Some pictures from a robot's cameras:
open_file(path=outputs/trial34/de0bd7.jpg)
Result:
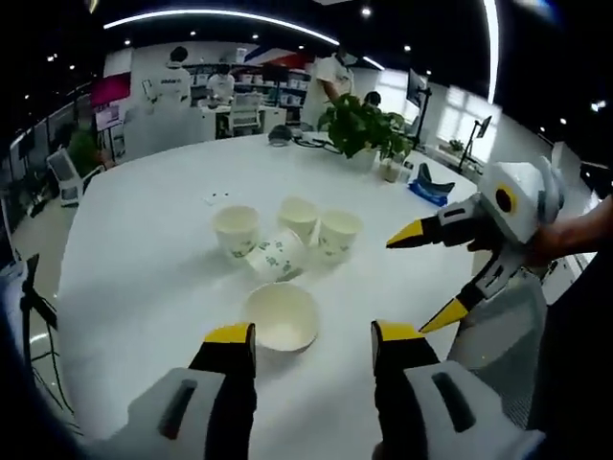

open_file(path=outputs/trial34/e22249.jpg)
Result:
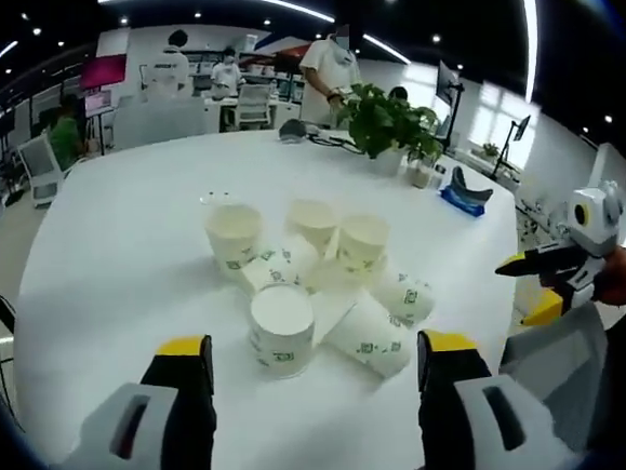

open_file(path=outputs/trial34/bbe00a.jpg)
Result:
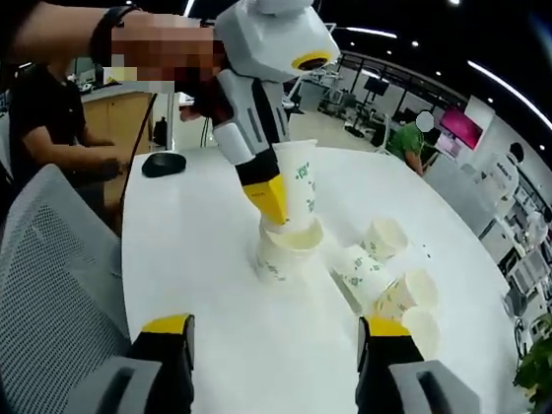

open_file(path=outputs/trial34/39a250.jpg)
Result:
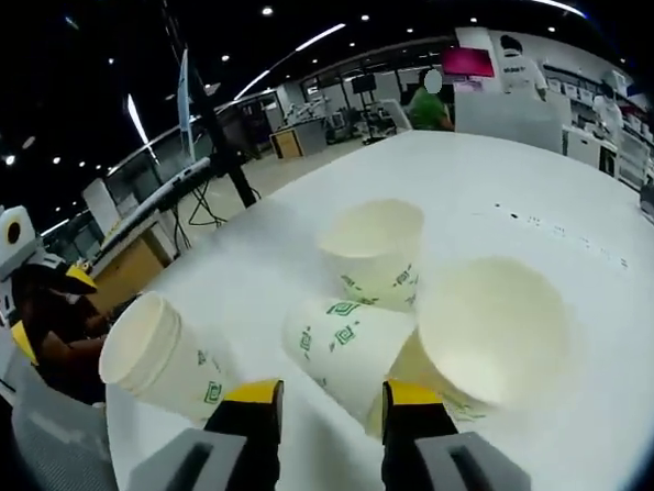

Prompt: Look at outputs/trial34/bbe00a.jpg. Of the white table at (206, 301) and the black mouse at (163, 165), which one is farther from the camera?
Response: The black mouse.

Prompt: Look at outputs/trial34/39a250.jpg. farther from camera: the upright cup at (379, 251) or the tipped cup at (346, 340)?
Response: The upright cup.

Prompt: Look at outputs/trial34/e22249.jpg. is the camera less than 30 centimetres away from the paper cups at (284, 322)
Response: Yes.

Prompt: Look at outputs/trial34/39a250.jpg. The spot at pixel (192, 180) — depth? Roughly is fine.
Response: 36 centimetres.

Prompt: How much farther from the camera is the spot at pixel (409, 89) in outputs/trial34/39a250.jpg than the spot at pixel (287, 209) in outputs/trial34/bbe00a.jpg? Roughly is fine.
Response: 305 centimetres.

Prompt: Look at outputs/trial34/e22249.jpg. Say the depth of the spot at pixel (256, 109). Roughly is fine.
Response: 270 centimetres.

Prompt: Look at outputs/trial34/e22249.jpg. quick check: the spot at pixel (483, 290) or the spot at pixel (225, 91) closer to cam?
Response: The spot at pixel (483, 290).

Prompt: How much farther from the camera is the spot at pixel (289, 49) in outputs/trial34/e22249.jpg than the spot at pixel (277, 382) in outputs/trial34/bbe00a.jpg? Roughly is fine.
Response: 421 centimetres.

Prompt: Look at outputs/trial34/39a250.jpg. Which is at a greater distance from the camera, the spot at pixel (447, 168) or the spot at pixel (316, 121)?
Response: The spot at pixel (316, 121).

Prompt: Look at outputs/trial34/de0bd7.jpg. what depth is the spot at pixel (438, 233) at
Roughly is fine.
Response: 20 centimetres.

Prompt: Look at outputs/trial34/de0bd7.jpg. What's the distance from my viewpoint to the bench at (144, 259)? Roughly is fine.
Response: 29 centimetres.

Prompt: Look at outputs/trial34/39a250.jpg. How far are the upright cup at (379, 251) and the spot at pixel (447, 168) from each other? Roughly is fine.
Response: 42 centimetres.

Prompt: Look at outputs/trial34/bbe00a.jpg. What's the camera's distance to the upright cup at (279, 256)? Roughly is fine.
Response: 21 centimetres.

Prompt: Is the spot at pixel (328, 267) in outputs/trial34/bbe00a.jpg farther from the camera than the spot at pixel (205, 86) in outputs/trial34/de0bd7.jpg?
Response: No.

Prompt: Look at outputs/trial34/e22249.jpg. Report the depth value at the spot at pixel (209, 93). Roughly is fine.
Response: 319 centimetres.

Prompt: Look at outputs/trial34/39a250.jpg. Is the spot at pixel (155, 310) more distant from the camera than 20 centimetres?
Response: No.

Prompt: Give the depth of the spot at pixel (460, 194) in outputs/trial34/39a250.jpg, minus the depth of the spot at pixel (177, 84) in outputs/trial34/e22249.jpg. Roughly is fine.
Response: -121 centimetres.

